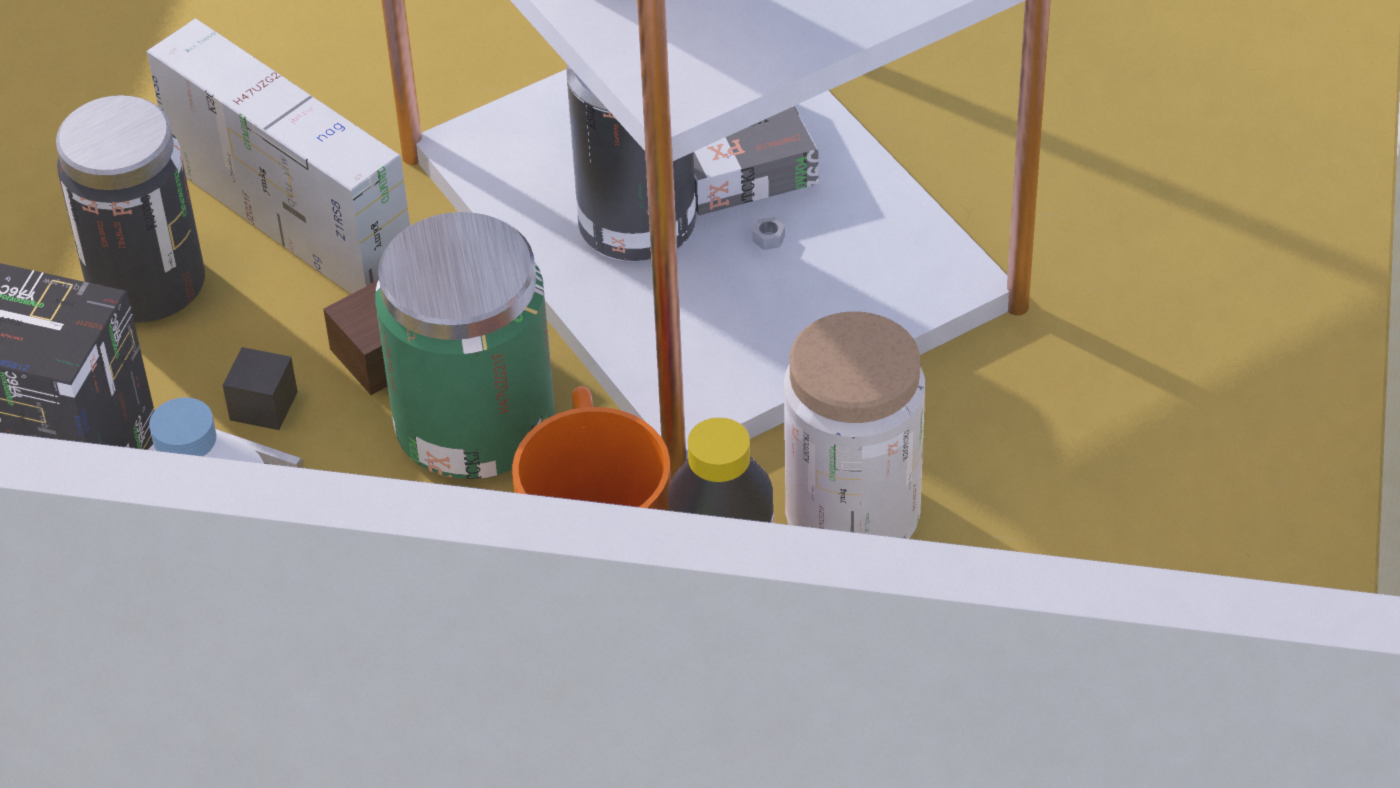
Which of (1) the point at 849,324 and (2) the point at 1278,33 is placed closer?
(1) the point at 849,324

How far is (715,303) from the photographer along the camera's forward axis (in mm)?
1768

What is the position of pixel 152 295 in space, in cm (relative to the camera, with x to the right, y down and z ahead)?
(-30.0, -5.4, 177.0)

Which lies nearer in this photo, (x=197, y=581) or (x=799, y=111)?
(x=197, y=581)

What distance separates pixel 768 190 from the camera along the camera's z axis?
71.49 inches

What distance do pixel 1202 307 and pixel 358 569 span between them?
0.930 metres

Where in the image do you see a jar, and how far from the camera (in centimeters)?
[130, 204], 171.7 centimeters

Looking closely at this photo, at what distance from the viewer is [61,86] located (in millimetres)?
1921

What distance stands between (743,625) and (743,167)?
898 millimetres

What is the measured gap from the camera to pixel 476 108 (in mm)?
1899

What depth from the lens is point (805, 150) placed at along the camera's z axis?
1.806 m

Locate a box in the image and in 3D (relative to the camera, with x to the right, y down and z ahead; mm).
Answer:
(280,155), at (-229, -130, 1762)

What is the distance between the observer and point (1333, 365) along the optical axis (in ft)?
5.730

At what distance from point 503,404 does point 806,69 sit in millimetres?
248

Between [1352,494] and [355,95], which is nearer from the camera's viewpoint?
[1352,494]

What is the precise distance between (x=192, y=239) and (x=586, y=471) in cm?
27.4

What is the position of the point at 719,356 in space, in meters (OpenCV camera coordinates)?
(0.011, -0.020, 1.741)

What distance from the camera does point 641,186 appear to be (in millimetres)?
1741

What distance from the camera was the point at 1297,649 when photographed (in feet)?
2.904
